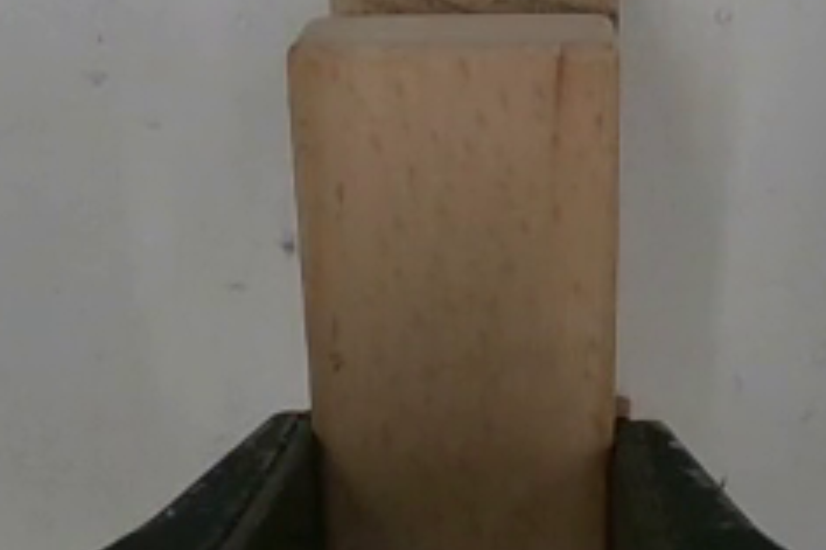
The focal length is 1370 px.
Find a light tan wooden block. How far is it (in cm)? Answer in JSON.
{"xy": [456, 138], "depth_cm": 12.5}
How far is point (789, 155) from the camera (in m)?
0.202
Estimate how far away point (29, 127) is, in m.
0.208
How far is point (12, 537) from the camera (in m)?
0.236
